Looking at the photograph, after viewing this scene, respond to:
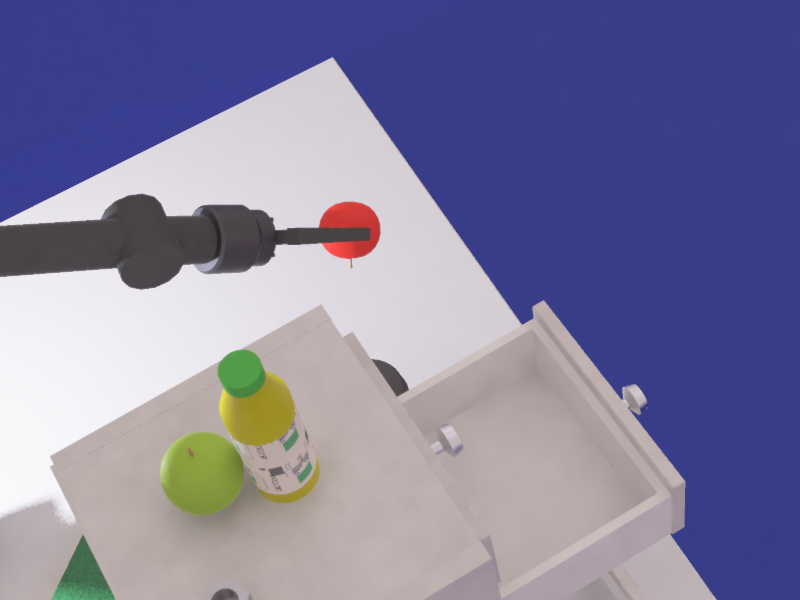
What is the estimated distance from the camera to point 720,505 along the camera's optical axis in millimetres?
2729

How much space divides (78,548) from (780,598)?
1343 millimetres

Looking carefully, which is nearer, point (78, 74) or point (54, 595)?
point (54, 595)

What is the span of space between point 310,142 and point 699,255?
3.853 feet

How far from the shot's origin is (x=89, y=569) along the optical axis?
1736 millimetres

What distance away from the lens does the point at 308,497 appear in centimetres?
115.8

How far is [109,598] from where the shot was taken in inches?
67.46

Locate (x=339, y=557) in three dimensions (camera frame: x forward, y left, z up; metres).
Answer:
(1.128, 0.044, -0.185)

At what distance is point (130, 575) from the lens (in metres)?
1.144

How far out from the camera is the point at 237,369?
3.419ft

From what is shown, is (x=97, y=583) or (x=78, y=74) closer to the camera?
(x=97, y=583)

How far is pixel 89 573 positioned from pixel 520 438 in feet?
1.928

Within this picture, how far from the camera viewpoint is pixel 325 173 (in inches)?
80.31

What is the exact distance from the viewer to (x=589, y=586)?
1549 millimetres

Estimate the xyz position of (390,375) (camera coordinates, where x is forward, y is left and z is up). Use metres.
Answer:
(1.691, 0.010, -0.082)

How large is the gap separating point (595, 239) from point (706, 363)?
1.143 feet
